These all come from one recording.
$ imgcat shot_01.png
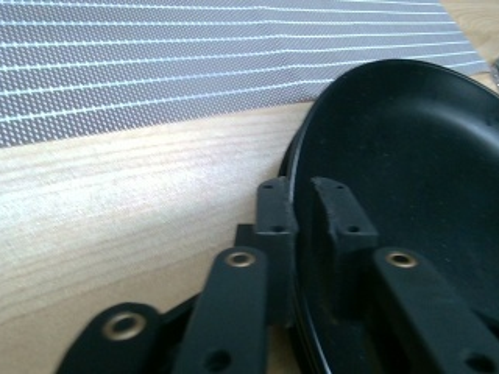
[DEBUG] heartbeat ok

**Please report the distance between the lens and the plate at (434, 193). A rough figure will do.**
19 cm

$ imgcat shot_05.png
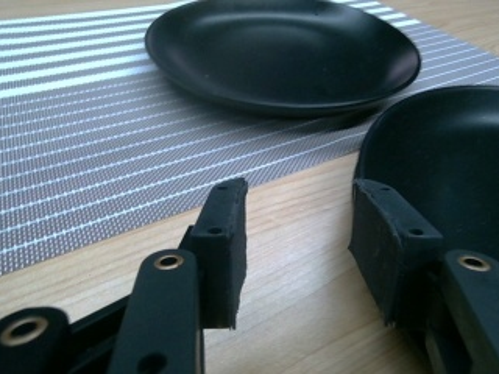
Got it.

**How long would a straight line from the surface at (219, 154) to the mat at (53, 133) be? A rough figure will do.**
10 cm

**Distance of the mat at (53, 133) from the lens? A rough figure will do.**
21 cm

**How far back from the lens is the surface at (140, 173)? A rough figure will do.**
19 cm

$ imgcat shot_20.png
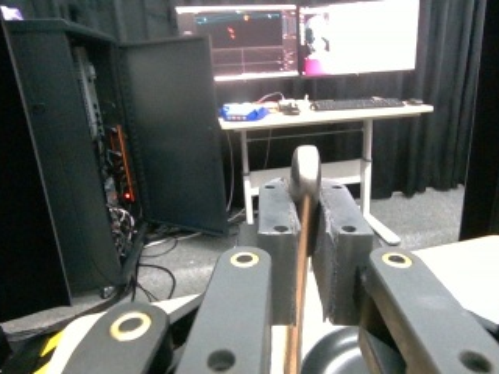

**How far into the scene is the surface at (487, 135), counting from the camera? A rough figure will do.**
128 cm

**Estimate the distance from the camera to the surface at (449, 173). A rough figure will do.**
234 cm

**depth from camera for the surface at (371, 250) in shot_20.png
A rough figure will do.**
8 cm

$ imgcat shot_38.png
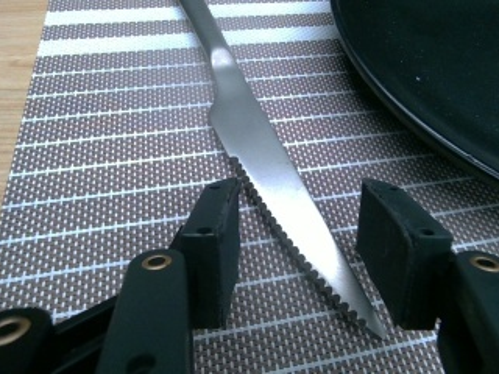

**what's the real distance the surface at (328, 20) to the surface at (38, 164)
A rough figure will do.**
15 cm

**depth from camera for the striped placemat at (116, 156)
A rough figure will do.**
13 cm

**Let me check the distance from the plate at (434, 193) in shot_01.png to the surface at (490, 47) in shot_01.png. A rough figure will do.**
26 cm

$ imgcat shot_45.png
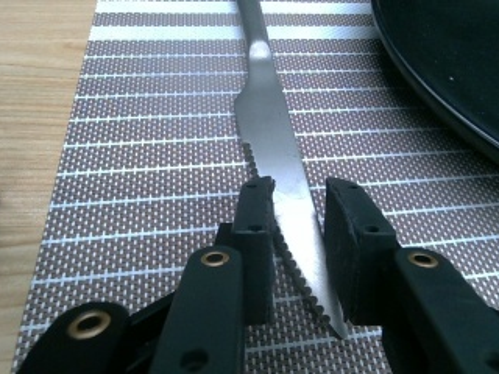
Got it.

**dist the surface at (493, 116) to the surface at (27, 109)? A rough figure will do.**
19 cm

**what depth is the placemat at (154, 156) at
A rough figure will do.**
13 cm

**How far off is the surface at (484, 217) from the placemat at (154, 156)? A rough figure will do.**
12 cm

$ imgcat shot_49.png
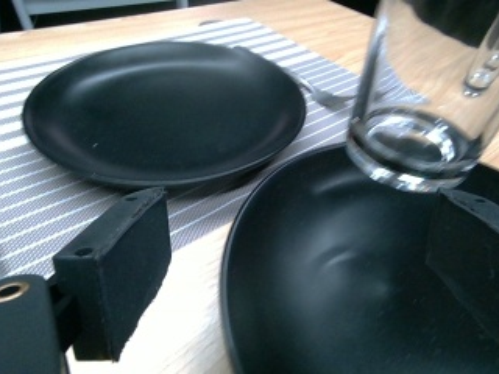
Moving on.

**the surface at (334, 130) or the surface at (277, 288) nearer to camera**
the surface at (277, 288)

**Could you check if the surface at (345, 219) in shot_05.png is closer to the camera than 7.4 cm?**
nope

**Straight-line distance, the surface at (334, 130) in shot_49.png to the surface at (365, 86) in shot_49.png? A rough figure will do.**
16 cm

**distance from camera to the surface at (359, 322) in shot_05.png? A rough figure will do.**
13 cm

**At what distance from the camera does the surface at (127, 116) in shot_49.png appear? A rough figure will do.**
28 cm

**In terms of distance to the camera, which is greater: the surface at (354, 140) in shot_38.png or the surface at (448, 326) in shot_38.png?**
the surface at (354, 140) in shot_38.png

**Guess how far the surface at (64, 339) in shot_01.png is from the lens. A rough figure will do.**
11 cm

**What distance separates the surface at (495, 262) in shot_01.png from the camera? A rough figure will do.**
18 cm

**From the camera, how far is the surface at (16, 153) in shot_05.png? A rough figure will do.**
20 cm

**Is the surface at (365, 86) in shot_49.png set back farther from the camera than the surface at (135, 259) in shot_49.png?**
yep

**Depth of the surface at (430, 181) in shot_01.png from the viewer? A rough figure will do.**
20 cm

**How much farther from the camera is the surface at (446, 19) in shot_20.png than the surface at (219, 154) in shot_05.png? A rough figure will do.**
178 cm

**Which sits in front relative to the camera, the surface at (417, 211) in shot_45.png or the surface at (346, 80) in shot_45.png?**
the surface at (417, 211) in shot_45.png

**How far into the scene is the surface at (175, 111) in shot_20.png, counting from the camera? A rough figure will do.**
165 cm

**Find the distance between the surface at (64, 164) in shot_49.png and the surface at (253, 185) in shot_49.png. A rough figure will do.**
12 cm

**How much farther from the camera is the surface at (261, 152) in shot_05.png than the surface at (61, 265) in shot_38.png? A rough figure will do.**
10 cm

